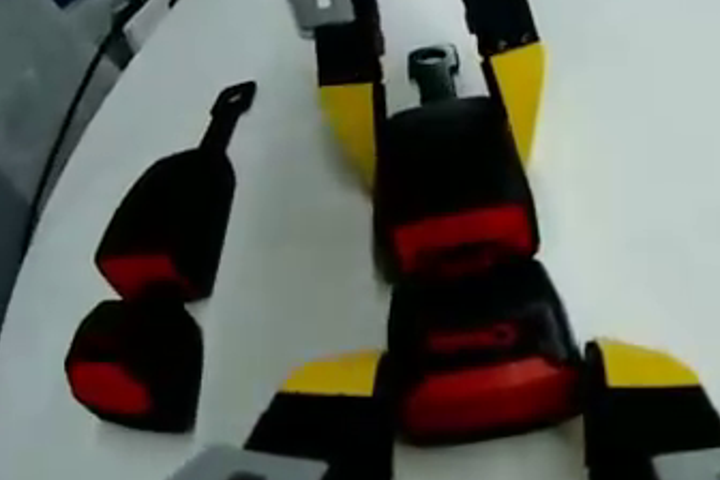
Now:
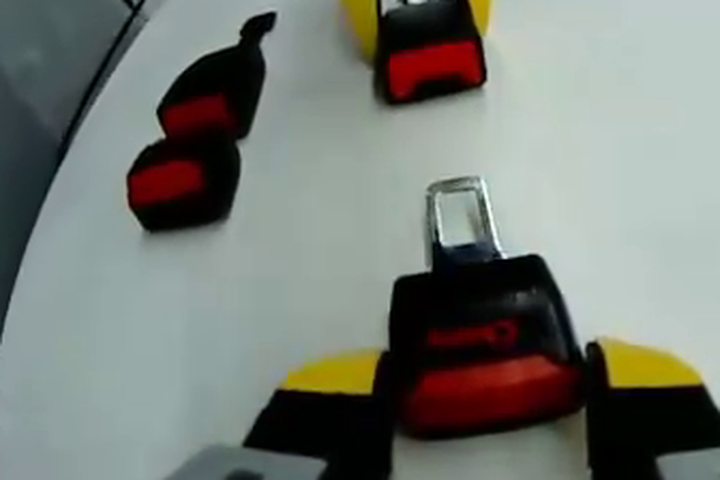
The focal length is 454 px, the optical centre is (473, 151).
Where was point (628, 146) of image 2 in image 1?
out of view
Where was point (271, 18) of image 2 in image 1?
[249, 89]
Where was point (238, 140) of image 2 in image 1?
[201, 298]
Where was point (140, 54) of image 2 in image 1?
[108, 119]
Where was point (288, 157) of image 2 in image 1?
[263, 341]
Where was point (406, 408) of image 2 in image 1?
on the gripper
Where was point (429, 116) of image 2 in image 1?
hidden
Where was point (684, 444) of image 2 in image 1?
on the gripper
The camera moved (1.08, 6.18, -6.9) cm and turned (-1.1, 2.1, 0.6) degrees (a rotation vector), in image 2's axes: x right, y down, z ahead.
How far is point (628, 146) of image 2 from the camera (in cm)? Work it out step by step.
Same point in image 1: out of view, so can't triangulate
Depth by eye ≈ 19.1 cm
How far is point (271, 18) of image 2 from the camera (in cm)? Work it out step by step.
Same point in image 1: (249, 89)
Lens distortion: too large to triangulate
Depth by eye ≈ 31.3 cm
